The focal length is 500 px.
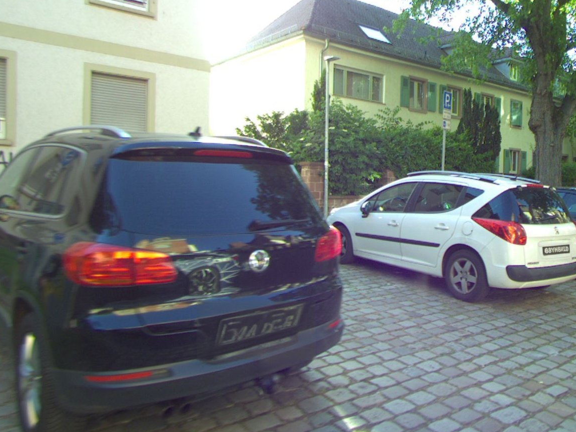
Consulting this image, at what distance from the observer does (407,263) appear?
6684mm

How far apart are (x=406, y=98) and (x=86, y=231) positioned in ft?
69.7

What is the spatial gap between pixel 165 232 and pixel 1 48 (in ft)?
31.6

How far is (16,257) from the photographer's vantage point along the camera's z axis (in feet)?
13.8

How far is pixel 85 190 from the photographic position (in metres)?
2.63

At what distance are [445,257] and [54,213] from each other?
15.4ft

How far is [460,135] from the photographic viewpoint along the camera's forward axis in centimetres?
1932

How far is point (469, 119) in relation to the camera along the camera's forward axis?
19616 millimetres

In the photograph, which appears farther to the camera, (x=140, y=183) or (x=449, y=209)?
(x=449, y=209)

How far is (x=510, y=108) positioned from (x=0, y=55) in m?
24.9

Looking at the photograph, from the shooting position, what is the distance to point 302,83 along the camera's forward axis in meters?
19.1

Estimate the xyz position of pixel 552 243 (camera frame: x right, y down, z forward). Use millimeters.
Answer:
(3112, 309, 5562)

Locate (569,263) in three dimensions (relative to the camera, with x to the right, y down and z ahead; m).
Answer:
(3.38, 0.55, 5.66)

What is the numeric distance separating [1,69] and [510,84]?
79.8ft

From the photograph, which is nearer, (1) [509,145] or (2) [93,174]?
(2) [93,174]

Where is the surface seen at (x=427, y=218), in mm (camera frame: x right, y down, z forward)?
(1833, 35, 6372)

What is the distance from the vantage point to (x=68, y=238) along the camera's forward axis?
2522mm

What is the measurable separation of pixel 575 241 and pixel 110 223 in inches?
218

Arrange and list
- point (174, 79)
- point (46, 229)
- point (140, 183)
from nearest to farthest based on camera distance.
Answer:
point (140, 183) < point (46, 229) < point (174, 79)

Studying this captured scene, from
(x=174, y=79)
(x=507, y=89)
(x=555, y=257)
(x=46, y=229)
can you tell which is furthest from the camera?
(x=507, y=89)

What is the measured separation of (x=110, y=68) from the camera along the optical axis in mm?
11212

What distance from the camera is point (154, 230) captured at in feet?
8.01

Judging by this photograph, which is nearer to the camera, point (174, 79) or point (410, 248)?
point (410, 248)
